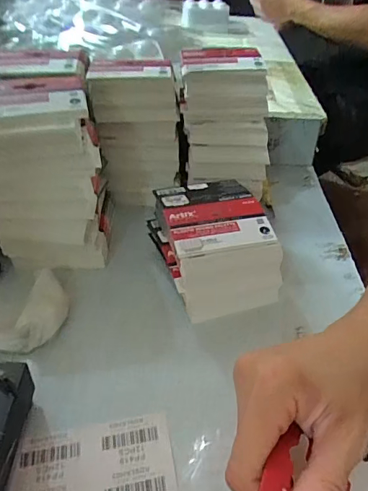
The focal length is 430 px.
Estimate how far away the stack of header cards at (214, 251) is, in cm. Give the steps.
Endpoints: (198, 183), (232, 314)
True size ≈ 14.8 cm
Apparent size = sqrt((232 - 198)^2 + (314 - 183)^2) = 135 px
Distance from the camera = focal length * true size / apparent size = 430 * 14.8 / 135 = 47.1 cm
